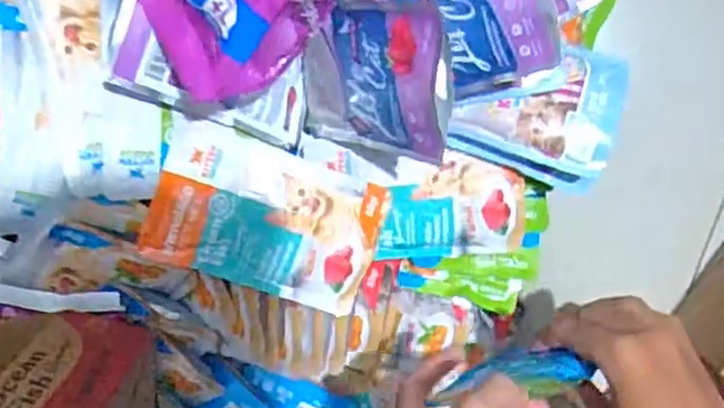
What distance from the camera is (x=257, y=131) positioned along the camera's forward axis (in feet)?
1.545

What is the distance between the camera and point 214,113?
456mm

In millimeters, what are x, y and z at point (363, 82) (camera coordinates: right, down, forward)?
(1, -72, 433)

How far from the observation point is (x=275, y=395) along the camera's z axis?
554 mm

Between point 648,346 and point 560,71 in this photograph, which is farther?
point 560,71

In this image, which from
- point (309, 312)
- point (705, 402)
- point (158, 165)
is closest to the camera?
point (705, 402)

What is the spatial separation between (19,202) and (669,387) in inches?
15.64

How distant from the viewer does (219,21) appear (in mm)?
375

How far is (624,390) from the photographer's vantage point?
0.402m

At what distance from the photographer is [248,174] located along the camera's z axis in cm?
47.6

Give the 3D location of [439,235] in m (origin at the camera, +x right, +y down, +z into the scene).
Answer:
(0.054, 0.022, 0.502)

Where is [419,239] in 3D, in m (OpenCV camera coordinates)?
(0.040, 0.024, 0.500)

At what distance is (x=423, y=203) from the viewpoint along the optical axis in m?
0.493

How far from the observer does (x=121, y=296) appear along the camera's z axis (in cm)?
48.2

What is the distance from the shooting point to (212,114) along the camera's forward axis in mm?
455

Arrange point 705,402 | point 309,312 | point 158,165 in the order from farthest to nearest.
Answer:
point 309,312 > point 158,165 > point 705,402

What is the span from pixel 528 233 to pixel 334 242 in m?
0.155

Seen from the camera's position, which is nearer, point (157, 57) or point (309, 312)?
point (157, 57)

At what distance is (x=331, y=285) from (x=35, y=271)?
193mm

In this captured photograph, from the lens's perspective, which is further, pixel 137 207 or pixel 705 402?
pixel 137 207

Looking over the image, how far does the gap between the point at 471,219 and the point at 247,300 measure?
0.539 ft

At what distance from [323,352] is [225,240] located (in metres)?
0.118

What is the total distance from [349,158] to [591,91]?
0.164 m
